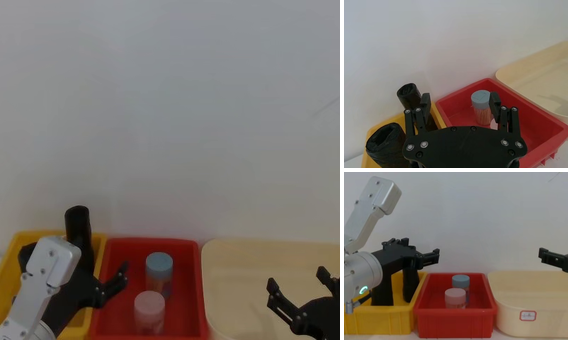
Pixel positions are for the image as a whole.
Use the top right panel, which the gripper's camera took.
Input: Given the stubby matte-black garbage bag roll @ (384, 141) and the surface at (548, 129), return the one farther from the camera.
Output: I think the surface at (548, 129).
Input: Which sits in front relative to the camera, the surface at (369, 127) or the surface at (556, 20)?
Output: The surface at (369, 127), it seems.
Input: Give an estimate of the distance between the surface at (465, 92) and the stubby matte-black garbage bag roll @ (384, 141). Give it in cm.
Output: Approximately 26.5 cm.
